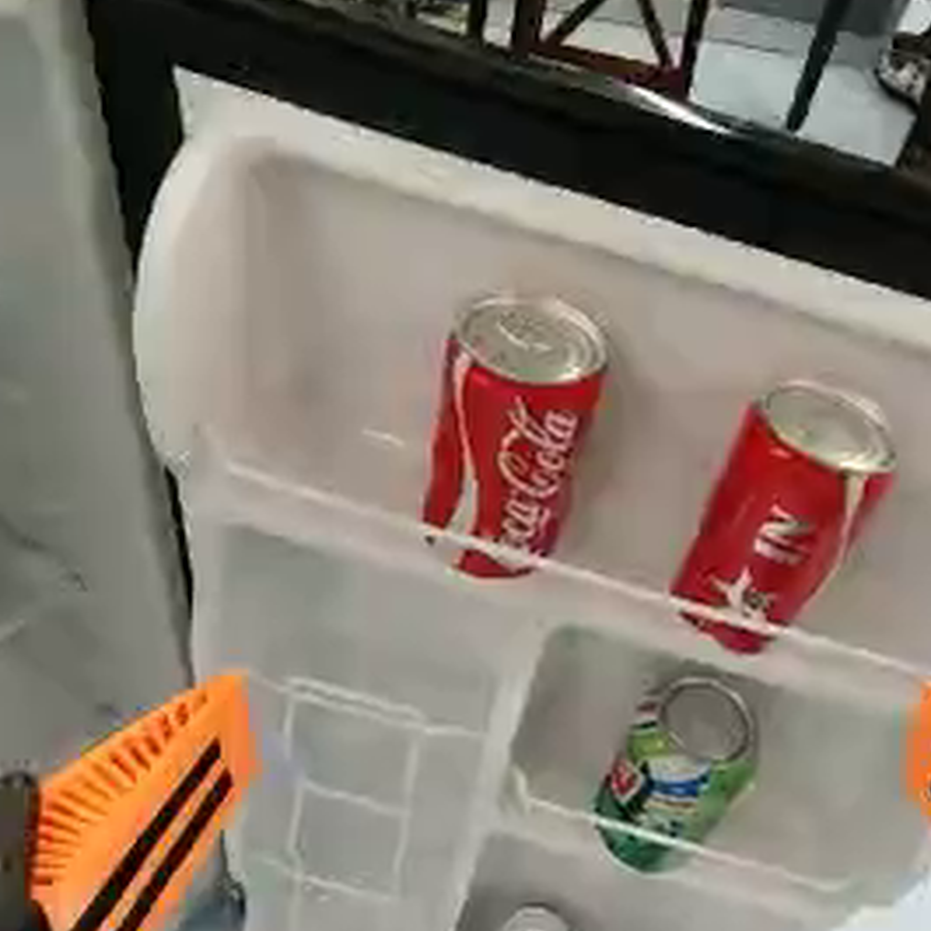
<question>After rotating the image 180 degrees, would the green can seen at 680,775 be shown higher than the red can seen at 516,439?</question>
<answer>yes</answer>
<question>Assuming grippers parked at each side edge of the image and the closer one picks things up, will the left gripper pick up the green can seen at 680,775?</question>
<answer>no</answer>
